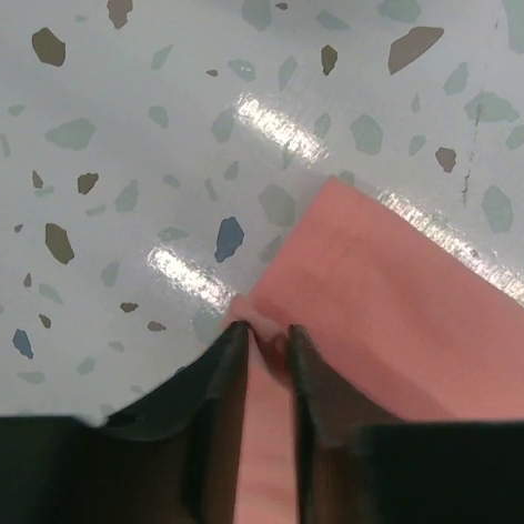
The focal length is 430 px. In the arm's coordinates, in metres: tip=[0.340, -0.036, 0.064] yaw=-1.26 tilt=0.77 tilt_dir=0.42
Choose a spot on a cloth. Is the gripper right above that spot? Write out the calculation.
Cloth: at (437, 346)
Where the gripper would land: (284, 305)
Offset right in the image ≈ 0.069 m
Offset up in the image ≈ -0.018 m
Image right, in the arm's axes = (cos(yaw), sin(yaw)) = (cos(-1.26), sin(-1.26)) = (0.306, -0.952)
Image up, in the arm's axes = (-sin(yaw), cos(yaw)) = (0.952, 0.306)
Move = offset right × image right + offset up × image up = 0.069 × (0.306, -0.952) + (-0.018) × (0.952, 0.306) = (0.004, -0.071) m
Target = tip + move = (0.340, -0.036) + (0.004, -0.071) = (0.344, -0.107) m
Length of the move = √(0.004² + (-0.071)²) = 0.071 m
Lined up (within 0.02 m)? 0.071 ≥ 0.02, so no
